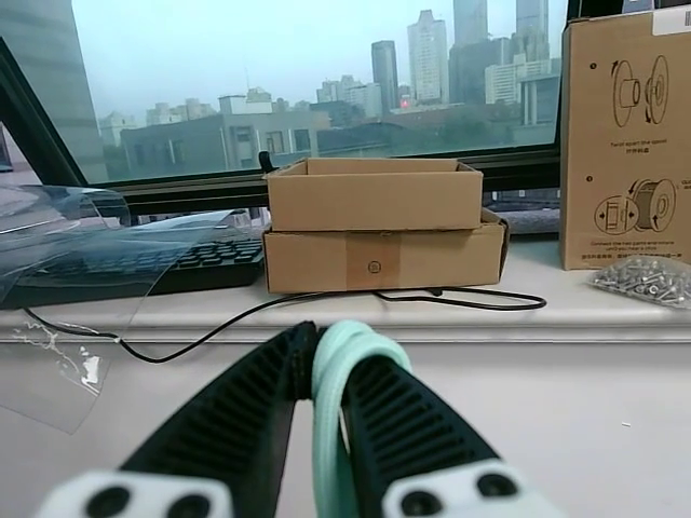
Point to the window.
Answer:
(270, 66)

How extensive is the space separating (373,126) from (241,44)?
0.198m

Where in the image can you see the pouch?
(347, 363)

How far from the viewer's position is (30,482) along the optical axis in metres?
0.581

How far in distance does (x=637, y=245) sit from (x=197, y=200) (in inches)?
19.04

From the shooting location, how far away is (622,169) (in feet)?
1.393

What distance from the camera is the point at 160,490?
73mm

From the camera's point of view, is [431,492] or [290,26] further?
[290,26]

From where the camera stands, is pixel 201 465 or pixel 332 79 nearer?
pixel 201 465

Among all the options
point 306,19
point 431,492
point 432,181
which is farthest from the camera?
point 306,19

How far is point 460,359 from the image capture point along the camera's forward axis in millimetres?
412

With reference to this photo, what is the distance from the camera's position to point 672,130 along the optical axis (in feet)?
1.326

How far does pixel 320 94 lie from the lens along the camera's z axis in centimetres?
63.9

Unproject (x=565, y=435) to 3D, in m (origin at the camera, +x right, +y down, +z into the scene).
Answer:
(0.188, 0.155, 0.416)

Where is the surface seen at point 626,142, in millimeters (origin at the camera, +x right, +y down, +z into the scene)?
(242, -93, 417)

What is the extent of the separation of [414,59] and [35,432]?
0.623m

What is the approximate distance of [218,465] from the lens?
84mm

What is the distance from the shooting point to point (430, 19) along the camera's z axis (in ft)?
1.917

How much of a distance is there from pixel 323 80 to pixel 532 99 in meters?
0.262
